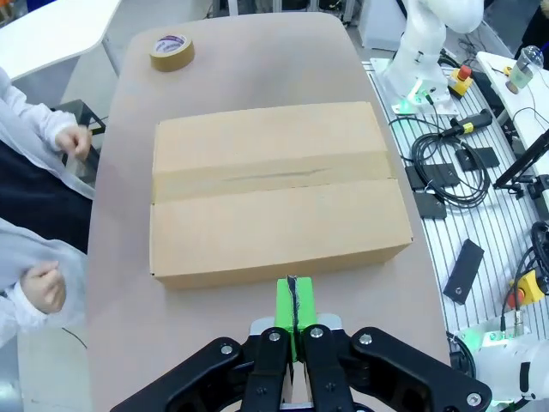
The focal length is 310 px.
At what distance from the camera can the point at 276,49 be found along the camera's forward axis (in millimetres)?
690

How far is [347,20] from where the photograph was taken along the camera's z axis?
2.055m

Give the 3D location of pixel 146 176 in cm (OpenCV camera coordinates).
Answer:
(-23.6, -6.2, 54.6)

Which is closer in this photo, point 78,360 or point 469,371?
point 469,371

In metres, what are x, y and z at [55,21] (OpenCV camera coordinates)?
(-0.864, -0.745, 0.847)

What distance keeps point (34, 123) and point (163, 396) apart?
2.108 ft

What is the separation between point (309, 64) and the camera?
0.668 meters

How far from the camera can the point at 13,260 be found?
0.376 m

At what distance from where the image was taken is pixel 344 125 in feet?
1.528

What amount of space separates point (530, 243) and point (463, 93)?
1.647ft

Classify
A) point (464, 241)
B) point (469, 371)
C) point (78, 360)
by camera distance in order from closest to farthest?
point (469, 371)
point (464, 241)
point (78, 360)

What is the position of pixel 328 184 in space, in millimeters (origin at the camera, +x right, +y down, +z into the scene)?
(77, -34, 429)

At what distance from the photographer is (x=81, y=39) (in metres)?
0.767

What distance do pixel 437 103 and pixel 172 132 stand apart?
0.752 meters

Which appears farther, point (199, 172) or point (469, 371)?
point (469, 371)

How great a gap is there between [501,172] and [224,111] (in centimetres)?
78.1

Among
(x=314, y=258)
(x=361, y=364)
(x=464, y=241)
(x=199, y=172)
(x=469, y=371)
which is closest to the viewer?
(x=361, y=364)

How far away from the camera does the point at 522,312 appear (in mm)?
562

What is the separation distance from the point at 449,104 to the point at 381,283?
0.663 meters

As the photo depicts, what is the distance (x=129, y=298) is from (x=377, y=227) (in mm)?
397

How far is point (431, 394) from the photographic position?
6.9 cm

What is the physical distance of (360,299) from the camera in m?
0.461

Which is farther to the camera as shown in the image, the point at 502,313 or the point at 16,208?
the point at 502,313
